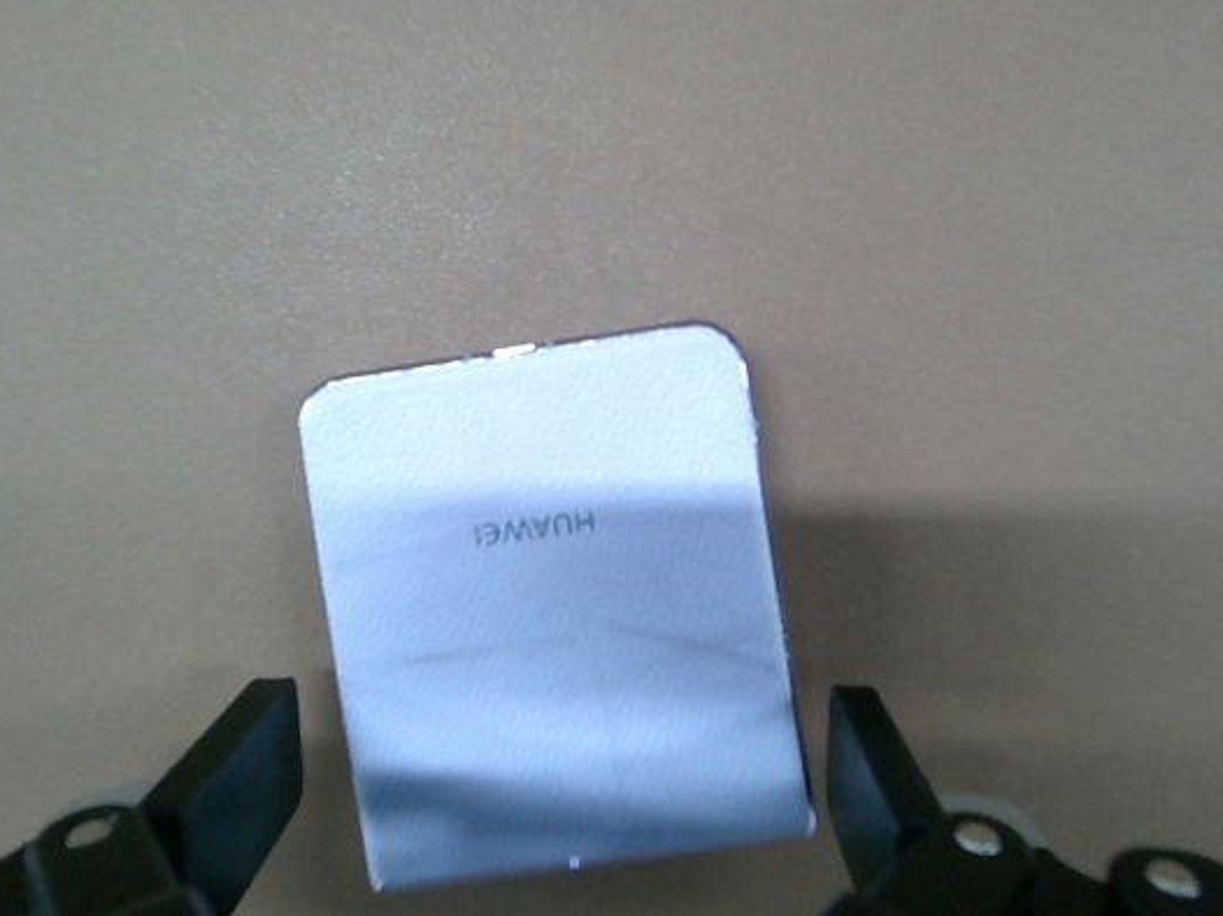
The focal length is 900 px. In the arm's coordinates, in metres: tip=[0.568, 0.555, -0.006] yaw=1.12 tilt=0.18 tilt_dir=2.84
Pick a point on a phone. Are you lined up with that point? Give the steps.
Phone: at (552, 598)
Where the gripper would land: (572, 707)
Error right in the picture ~ -0.001 m
Error up in the picture ~ 0.025 m
Picture right, in the arm's axes = (cos(yaw), sin(yaw)) = (cos(1.12), sin(1.12)) = (0.436, 0.900)
Picture up, in the arm's axes = (-sin(yaw), cos(yaw)) = (-0.900, 0.436)
Move = error right * picture right + error up * picture up = -0.001 * (0.436, 0.900) + 0.025 * (-0.900, 0.436) = (-0.023, 0.010) m
New position = tip + move = (0.568, 0.555) + (-0.023, 0.010) = (0.545, 0.565) m
Length of the move = sqrt((-0.023)**2 + 0.010**2) = 0.025 m
Lined up (within 0.02 m)? 0.025 >= 0.02, so no
